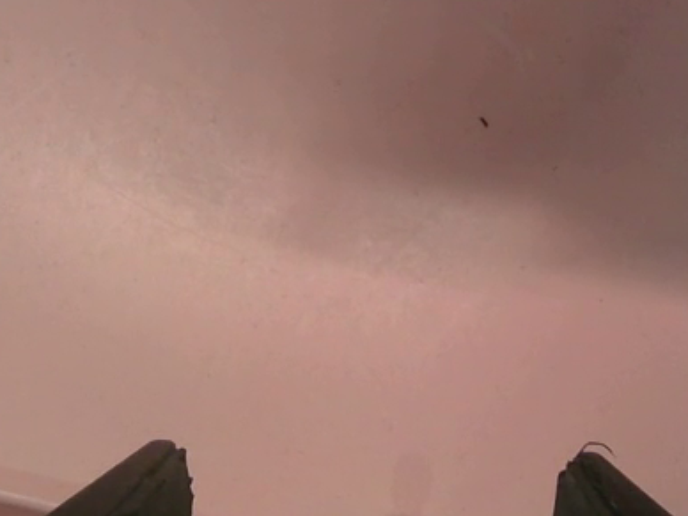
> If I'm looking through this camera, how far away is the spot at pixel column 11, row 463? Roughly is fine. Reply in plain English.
The estimated depth of the spot at pixel column 11, row 463 from the camera is 0.16 meters.
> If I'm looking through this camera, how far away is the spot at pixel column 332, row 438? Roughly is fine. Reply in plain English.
The estimated depth of the spot at pixel column 332, row 438 from the camera is 0.15 meters.
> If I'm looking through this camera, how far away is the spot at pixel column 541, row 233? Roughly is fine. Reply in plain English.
The estimated depth of the spot at pixel column 541, row 233 from the camera is 0.12 meters.
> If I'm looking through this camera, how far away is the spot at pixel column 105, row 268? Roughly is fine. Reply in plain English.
The estimated depth of the spot at pixel column 105, row 268 from the camera is 0.14 meters.
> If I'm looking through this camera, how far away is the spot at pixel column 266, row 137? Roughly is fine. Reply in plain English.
The estimated depth of the spot at pixel column 266, row 137 from the camera is 0.12 meters.
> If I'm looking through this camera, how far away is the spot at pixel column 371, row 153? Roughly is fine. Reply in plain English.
The estimated depth of the spot at pixel column 371, row 153 from the camera is 0.12 meters.
